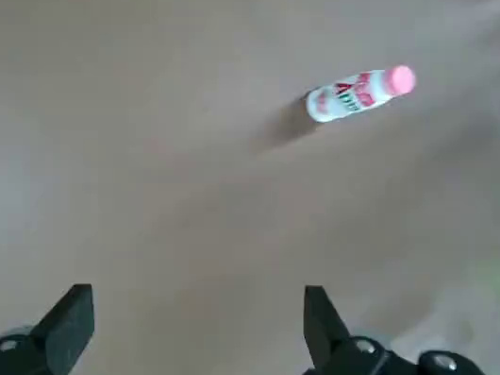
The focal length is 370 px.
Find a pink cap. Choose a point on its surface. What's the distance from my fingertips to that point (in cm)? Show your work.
Where the fingertips would meet: at (201, 292), depth ≈ 15.6 cm
Pink cap: at (400, 78), depth ≈ 50.1 cm
Forward = object depth − fingertip depth = 50.1 − 15.6 = 34.5 cm
Right of the fingertips ≈ 25.6 cm
Down from the fingertips ≈ -18.1 cm
Straight-line distance = √(forward² + right² + down²) = √(34.5² + 25.6² + (-18.1)²) = 46.6 cm
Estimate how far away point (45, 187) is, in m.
0.542
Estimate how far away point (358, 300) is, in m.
0.715
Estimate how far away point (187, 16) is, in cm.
61.3
